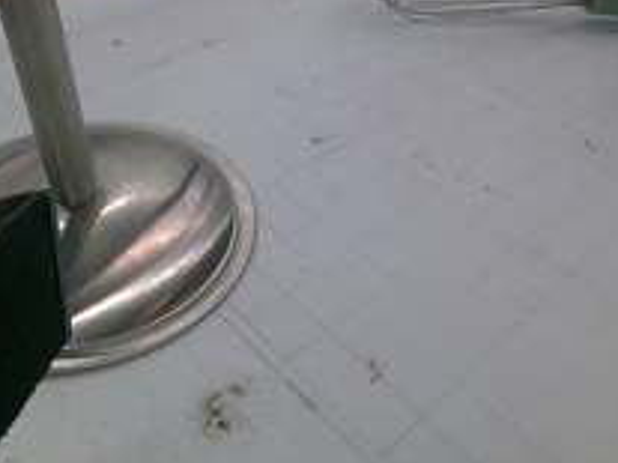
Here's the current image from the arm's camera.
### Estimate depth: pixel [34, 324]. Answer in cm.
8.3 centimetres

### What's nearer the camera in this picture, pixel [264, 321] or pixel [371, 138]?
Pixel [264, 321]

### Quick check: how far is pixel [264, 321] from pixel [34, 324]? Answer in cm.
17.0 centimetres

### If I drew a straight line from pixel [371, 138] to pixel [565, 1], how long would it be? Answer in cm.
23.2 centimetres

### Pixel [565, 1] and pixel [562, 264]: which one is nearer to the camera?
Pixel [562, 264]

